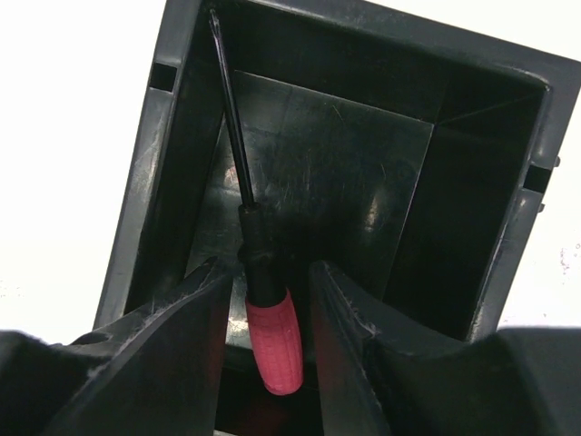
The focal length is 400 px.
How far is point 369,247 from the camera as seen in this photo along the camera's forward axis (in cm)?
19.4

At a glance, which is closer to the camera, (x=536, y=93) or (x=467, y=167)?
(x=536, y=93)

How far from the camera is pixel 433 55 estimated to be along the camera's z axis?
113 millimetres

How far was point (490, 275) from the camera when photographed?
0.120 m

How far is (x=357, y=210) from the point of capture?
7.53 inches

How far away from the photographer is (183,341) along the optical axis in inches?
3.05

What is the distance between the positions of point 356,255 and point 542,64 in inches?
4.31

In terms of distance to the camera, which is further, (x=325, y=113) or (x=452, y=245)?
(x=325, y=113)

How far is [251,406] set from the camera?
176 millimetres

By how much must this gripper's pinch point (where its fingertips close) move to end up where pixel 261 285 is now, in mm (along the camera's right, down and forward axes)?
(-3, 9, 8)

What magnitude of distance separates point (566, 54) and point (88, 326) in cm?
26.8

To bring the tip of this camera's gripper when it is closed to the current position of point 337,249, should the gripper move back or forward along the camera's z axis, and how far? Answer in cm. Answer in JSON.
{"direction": "forward", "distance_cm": 4.4}

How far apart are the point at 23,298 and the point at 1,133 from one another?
82mm

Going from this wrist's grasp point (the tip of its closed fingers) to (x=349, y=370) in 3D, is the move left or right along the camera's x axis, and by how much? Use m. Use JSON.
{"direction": "right", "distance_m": 0.020}

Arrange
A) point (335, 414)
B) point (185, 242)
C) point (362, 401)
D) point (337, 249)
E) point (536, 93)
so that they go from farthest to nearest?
point (337, 249), point (185, 242), point (536, 93), point (335, 414), point (362, 401)

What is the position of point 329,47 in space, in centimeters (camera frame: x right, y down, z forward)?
(1.2, -5.5, 12.7)

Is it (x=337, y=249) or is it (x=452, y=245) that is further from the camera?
(x=337, y=249)

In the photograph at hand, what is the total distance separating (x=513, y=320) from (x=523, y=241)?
10.6 cm

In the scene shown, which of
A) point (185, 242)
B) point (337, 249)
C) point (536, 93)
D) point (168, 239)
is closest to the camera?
point (536, 93)

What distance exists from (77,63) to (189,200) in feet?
0.300

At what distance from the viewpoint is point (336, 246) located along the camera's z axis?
7.60 inches

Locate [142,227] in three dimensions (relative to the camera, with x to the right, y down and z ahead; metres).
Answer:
(-0.043, 0.003, 0.113)

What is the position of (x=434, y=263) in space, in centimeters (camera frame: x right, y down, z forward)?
(5.5, 1.8, 15.4)

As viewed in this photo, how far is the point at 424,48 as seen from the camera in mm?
111

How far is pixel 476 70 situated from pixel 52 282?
203 millimetres

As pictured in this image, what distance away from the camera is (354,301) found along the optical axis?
9.9 cm

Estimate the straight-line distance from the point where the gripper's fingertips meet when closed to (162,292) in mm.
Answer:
44
